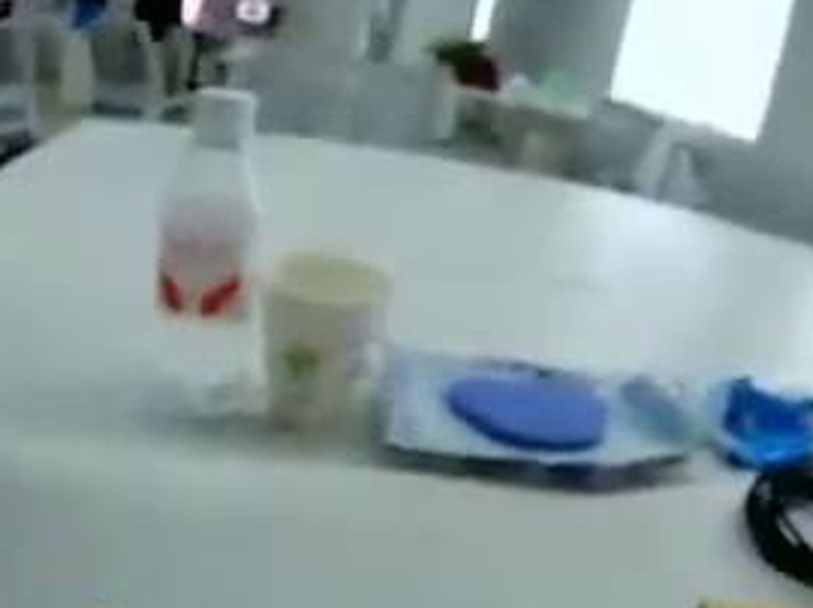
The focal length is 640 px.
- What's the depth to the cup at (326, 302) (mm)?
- That's 349 mm.
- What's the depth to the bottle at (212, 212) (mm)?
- That's 301 mm.
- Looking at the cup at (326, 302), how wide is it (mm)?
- Around 61 mm across.
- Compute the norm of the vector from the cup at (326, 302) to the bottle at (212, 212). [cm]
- Looks like 8.2 cm.
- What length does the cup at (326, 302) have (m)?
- 0.102 m end to end.
